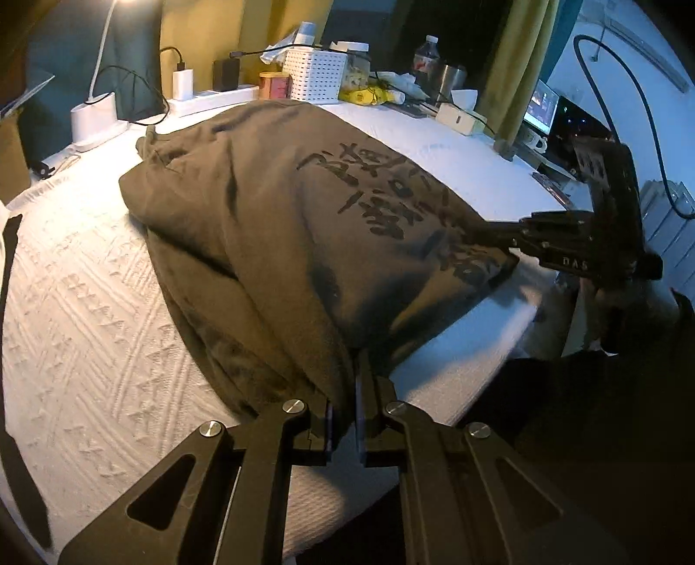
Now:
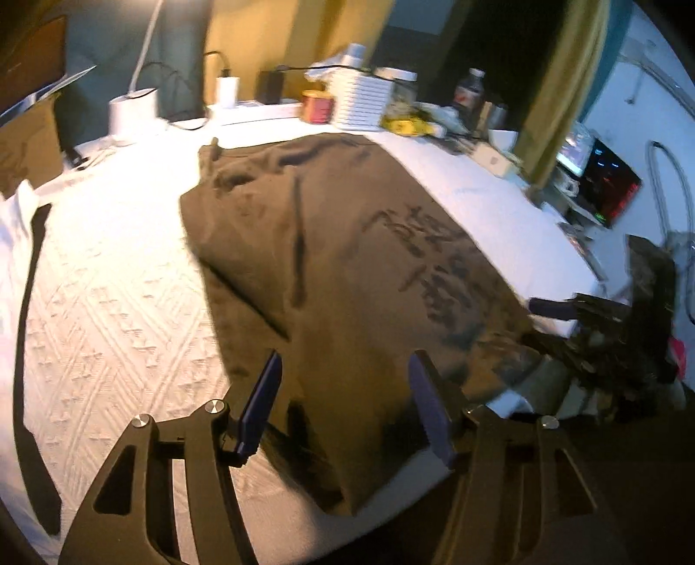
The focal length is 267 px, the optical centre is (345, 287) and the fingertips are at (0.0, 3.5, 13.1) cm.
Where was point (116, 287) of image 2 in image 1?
[83, 272]
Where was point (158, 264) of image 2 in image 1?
[122, 243]
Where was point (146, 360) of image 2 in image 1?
[113, 336]
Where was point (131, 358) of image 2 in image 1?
[99, 337]
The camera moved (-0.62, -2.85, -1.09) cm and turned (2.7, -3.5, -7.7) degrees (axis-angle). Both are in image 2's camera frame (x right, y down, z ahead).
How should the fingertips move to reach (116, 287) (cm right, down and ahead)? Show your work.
In image 1: (83, 272)
Lens distortion: too large to triangulate
Estimated depth ≈ 14.1 cm
Right of the camera ≈ -16.7 cm
Down from the camera ≈ 0.0 cm
From the fingertips = (right, down, depth) - fingertips = (-16.7, 0.0, 14.1) - (0.0, 3.5, 13.1) = (-16.7, -3.5, 1.0) cm
Between the fingers? no
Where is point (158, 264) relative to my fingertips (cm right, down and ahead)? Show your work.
In image 1: (122, 243)
Lens distortion: too large to triangulate
Estimated depth ≈ 16.4 cm
Right of the camera ≈ -14.0 cm
Down from the camera ≈ -1.7 cm
From the fingertips = (right, down, depth) - fingertips = (-14.0, -1.7, 16.4) - (0.0, 3.5, 13.1) = (-14.0, -5.2, 3.3) cm
Between the fingers? no
